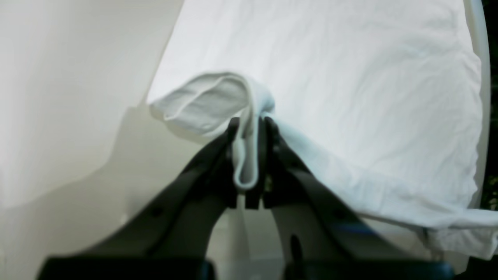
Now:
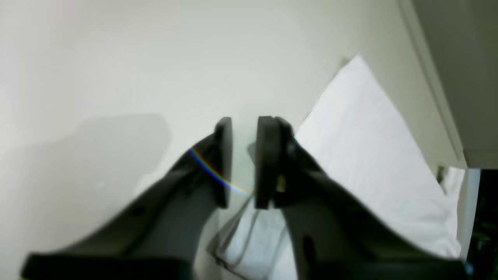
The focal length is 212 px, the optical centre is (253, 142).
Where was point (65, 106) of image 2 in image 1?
out of view
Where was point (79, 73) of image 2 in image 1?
out of view
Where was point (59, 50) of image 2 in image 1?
out of view
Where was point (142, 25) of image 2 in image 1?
out of view
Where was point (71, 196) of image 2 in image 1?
out of view
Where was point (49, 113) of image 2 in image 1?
out of view
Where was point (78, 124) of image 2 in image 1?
out of view
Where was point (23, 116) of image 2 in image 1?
out of view
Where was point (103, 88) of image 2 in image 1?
out of view
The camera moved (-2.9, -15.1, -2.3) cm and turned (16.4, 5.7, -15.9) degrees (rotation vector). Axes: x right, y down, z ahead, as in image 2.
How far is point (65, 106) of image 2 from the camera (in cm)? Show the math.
Same point in image 1: out of view, so can't triangulate
Estimated depth ~ 14.8 cm
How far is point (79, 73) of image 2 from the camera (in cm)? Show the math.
Same point in image 1: out of view, so can't triangulate
Estimated depth ~ 15.3 cm
